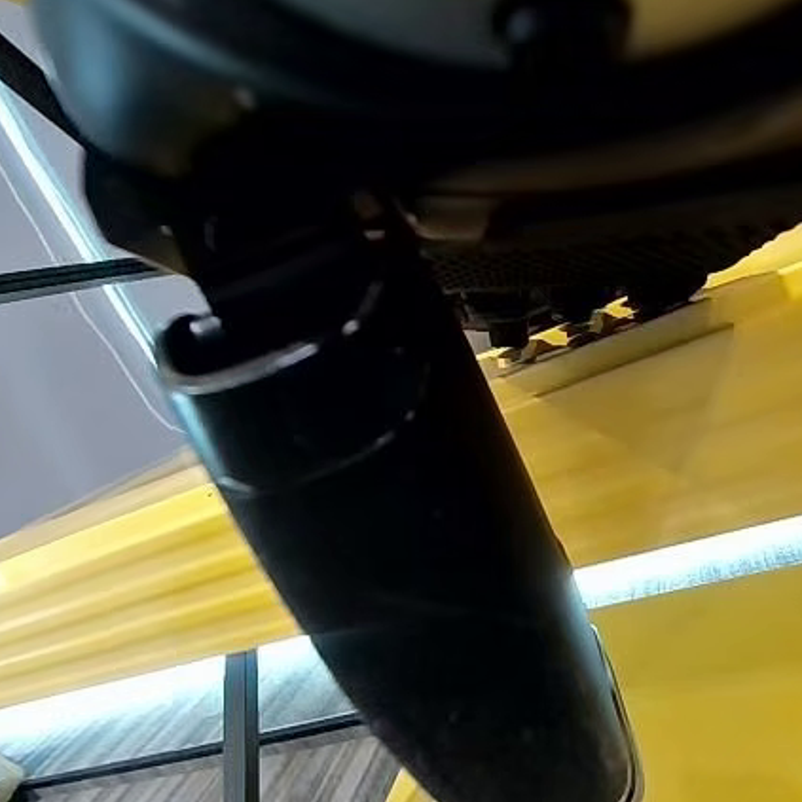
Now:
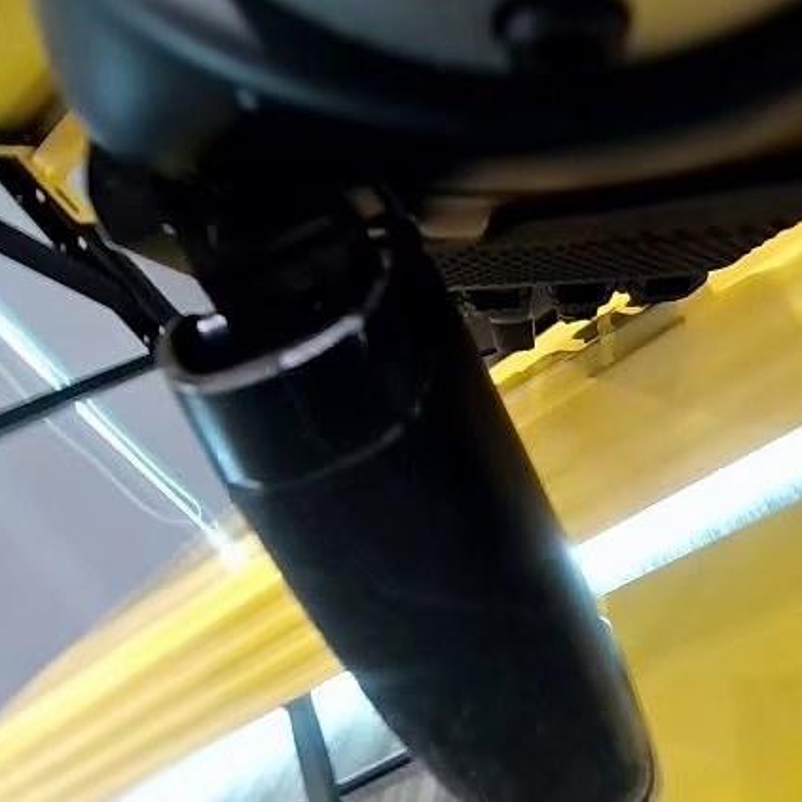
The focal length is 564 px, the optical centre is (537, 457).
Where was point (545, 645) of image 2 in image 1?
on the gripper
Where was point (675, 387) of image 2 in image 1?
[736, 417]
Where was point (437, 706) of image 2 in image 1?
on the gripper
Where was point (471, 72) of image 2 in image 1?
on the gripper
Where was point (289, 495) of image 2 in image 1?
on the gripper
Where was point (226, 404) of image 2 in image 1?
on the gripper
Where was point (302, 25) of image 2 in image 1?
on the gripper
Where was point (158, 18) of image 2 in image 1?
on the gripper
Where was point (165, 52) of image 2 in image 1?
on the gripper
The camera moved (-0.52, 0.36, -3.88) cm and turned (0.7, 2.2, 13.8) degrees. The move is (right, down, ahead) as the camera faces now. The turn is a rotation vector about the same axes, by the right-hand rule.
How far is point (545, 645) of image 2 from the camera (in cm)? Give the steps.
Match in image 1: it moves with the camera, so can't triangulate
Depth ≈ 7.0 cm
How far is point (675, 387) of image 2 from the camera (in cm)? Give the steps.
Match in image 1: (736, 417)
Lens distortion: small
Without the rotation = (736, 417) rotated by (-0.7, -2.2, -13.8) degrees = (698, 381)
Parallax in x = 698 - 675 = 23 px
Pixels from centre = 698 - 537 = 161 px
Depth = (focal length * move right - pixels from centre * move ahead) / parallax = (564 * (-0.52) - 161 * (-3.88)) / 23 = (-293.28 - (-624.68)) / 23 = 331.4 / 23 = 14.4 cm
